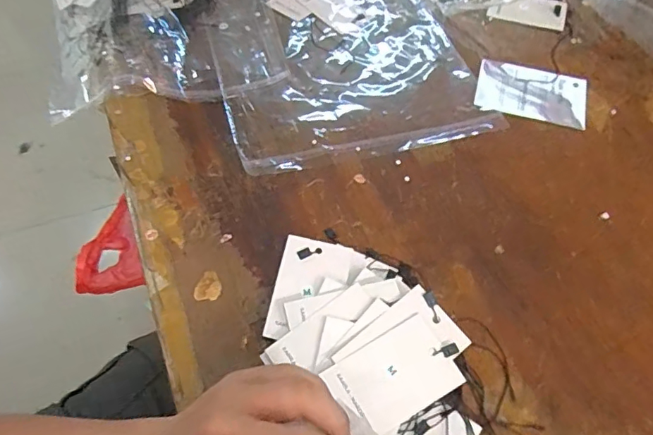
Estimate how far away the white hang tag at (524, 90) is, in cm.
49.3
